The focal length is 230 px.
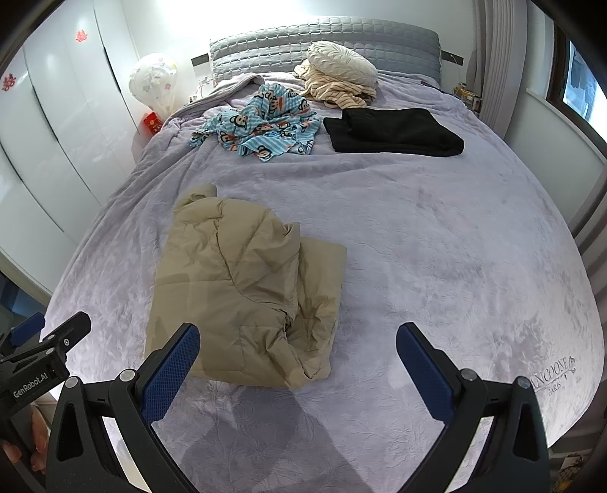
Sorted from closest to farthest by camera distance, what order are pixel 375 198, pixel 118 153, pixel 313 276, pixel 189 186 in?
pixel 313 276 < pixel 375 198 < pixel 189 186 < pixel 118 153

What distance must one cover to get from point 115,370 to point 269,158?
0.66 meters

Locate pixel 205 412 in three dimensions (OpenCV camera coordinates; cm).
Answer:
(-14.0, 22.4, 27.6)

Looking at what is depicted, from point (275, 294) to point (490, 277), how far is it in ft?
1.39

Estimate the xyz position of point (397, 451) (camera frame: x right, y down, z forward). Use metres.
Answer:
(0.137, 0.268, 0.226)

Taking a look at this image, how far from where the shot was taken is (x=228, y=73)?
123.6cm

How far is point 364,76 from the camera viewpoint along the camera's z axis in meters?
0.79

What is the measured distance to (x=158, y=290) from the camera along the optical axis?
1.005ft

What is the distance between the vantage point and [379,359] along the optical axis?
0.31 meters

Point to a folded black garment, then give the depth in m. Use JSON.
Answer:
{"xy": [395, 131], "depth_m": 0.635}

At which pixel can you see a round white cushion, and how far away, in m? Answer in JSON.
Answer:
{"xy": [342, 65], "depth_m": 0.745}

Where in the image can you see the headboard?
(324, 30)

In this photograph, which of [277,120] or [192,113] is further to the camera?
[192,113]

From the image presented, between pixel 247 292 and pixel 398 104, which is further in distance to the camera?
pixel 398 104

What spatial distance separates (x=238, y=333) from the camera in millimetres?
251

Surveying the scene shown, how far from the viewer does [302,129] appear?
682 millimetres

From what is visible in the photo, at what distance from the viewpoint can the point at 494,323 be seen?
1.016 feet

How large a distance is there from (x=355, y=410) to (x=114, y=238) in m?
0.71

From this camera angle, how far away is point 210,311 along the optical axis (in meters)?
0.26

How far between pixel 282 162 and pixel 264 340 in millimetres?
516
